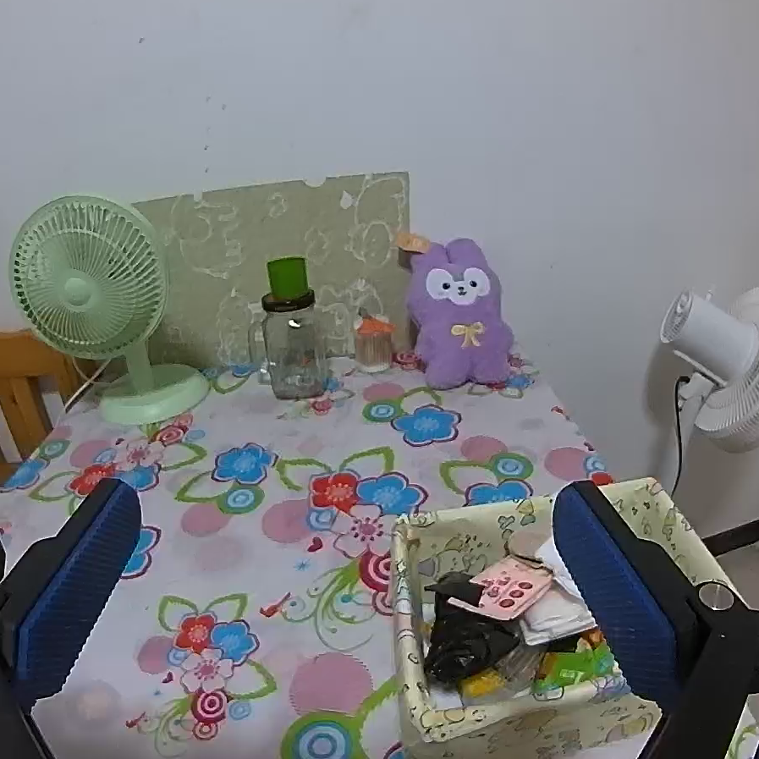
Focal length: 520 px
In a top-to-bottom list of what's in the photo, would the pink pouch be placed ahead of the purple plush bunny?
no

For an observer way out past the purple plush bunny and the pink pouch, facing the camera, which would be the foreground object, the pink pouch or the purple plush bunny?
the purple plush bunny

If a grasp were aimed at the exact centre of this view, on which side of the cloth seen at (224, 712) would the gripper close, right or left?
right

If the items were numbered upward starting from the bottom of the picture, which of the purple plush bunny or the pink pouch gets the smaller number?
the pink pouch

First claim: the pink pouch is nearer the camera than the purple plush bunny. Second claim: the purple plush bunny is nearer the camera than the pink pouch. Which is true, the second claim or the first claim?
the first claim

